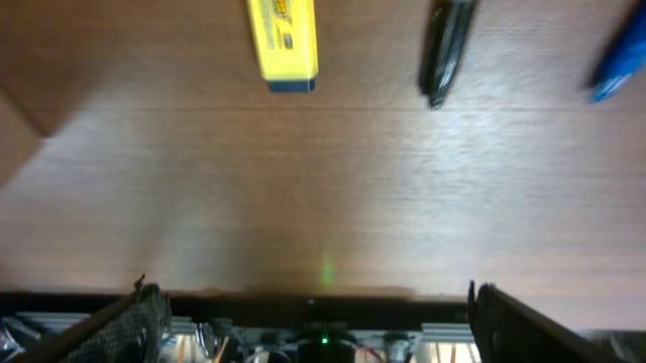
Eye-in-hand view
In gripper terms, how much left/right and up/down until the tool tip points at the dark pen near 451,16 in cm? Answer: 5.1 centimetres right; 7.7 centimetres up
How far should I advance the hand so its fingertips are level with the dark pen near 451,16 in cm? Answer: Roughly 6.9 centimetres
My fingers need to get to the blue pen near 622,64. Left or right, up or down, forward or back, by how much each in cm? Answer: 12.8 centimetres right; 5.9 centimetres up; 7.5 centimetres forward
